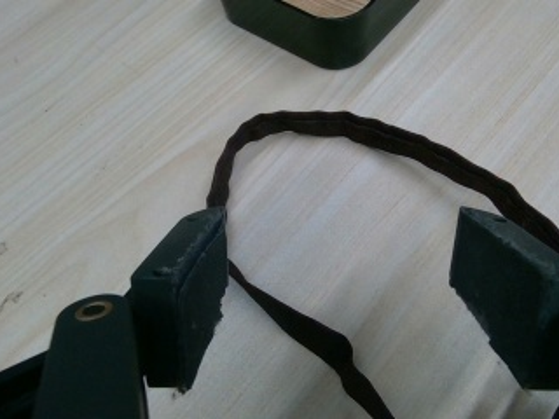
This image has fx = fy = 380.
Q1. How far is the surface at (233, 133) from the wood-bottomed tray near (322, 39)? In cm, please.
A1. 6.2 cm.

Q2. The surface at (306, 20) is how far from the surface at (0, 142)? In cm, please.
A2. 17.2 cm.

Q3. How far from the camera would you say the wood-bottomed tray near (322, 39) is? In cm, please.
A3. 17.8 cm.

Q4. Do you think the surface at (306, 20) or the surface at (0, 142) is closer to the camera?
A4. The surface at (306, 20).

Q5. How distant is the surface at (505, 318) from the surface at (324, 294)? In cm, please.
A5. 7.7 cm.

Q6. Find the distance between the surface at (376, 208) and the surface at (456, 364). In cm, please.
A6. 6.6 cm.

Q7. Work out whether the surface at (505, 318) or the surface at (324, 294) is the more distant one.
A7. The surface at (324, 294).

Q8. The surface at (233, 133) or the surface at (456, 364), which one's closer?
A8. The surface at (456, 364).

